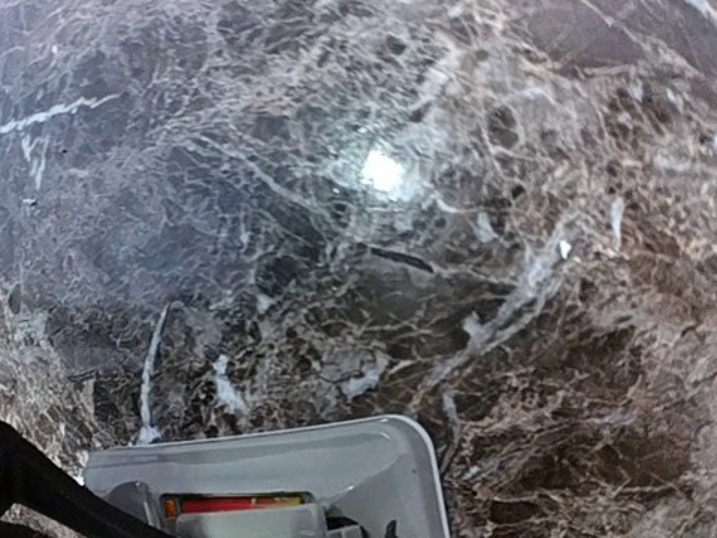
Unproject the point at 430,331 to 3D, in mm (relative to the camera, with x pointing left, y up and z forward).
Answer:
(-17, -15, 120)

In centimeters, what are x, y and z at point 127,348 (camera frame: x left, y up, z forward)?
(8.4, -2.8, 17.2)

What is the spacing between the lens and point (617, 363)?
99 mm

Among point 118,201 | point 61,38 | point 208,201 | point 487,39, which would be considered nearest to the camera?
point 487,39

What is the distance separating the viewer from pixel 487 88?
0.118m

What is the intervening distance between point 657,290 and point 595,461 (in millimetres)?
39

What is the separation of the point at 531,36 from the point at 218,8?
113 millimetres

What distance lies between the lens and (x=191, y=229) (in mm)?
160

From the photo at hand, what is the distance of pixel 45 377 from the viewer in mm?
201

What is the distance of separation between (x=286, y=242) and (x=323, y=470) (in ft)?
0.209

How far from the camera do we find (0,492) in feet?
0.355

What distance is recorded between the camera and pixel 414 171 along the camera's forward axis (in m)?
0.126

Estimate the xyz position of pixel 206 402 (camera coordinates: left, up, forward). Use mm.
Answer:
(47, -42, 151)

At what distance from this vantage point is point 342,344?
131 millimetres

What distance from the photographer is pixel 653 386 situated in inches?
3.74

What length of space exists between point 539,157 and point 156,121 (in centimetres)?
13.6

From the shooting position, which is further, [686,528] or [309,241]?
[309,241]

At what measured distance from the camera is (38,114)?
0.228m

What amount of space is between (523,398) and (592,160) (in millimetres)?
55

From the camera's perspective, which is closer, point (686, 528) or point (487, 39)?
point (686, 528)

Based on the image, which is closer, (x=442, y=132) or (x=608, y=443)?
(x=608, y=443)

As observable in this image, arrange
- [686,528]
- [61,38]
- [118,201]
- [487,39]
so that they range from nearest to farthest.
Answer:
[686,528] → [487,39] → [118,201] → [61,38]

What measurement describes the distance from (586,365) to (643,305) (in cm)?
1.8
